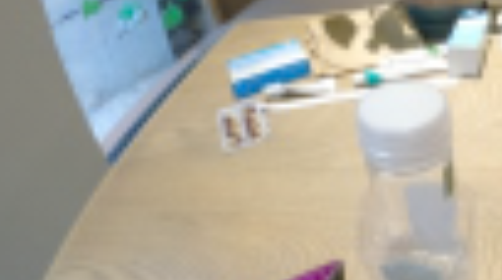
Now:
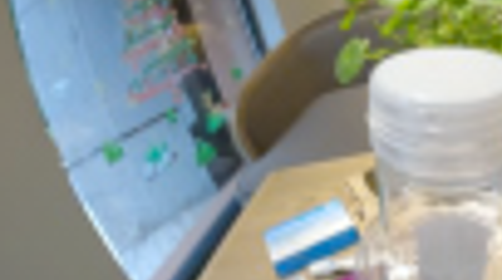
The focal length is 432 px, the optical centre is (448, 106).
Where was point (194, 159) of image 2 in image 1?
[160, 26]
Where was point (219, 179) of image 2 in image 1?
[178, 50]
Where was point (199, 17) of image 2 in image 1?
out of view
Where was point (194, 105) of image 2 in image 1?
out of view
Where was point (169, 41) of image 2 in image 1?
out of view
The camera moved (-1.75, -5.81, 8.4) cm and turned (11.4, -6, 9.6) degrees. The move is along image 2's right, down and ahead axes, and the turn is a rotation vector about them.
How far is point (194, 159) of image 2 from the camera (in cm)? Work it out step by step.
Match in image 1: (160, 26)
Lens distortion: too large to triangulate
Estimated depth ~ 123.2 cm
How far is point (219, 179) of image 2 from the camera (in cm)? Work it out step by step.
Match in image 1: (178, 50)
Lens distortion: too large to triangulate
Estimated depth ~ 134.1 cm
